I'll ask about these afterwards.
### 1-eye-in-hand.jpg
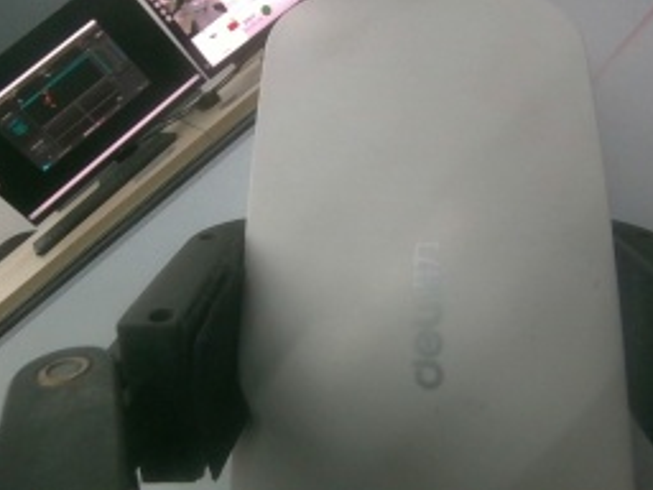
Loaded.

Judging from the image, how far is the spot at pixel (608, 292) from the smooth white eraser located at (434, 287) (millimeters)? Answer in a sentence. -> My estimate is 28 mm.
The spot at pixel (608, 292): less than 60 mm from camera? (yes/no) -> no
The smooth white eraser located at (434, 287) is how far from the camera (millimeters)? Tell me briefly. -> 88 mm.
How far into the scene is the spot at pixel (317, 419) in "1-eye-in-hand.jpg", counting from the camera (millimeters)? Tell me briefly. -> 86 mm from the camera.
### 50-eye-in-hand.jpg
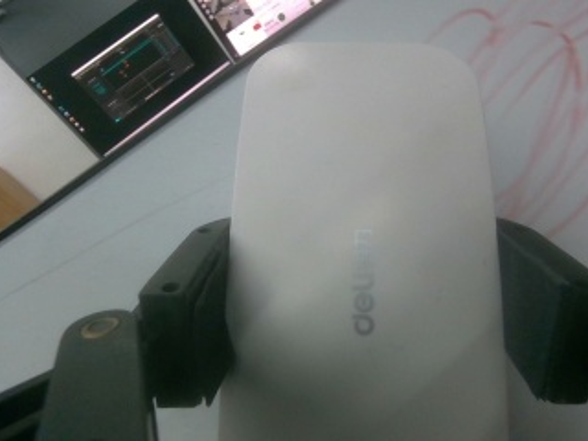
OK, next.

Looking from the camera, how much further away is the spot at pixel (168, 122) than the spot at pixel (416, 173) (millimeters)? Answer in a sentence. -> The spot at pixel (168, 122) sits 40 mm further back.
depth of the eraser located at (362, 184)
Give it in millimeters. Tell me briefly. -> Roughly 92 mm from the viewpoint.
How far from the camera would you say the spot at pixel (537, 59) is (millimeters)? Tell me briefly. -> Roughly 125 mm.
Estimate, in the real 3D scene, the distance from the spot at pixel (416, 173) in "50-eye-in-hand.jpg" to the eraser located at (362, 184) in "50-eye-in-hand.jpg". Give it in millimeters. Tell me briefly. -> Approximately 13 mm.
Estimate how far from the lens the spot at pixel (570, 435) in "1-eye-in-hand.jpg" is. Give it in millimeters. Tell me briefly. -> 82 mm, roughly.
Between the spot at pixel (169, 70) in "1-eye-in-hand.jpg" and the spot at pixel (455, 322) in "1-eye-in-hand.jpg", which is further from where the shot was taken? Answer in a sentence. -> That would be the spot at pixel (169, 70) in "1-eye-in-hand.jpg".
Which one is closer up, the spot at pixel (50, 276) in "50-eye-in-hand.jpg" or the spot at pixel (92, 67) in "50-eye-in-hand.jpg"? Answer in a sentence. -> That would be the spot at pixel (50, 276) in "50-eye-in-hand.jpg".
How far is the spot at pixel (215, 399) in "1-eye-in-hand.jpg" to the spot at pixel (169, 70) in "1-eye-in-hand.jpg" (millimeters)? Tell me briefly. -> Looks like 1669 mm.
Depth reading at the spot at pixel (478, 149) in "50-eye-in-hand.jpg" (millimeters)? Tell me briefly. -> Around 92 mm.
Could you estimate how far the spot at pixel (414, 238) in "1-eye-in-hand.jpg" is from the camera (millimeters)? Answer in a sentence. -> The spot at pixel (414, 238) in "1-eye-in-hand.jpg" sits about 90 mm away.
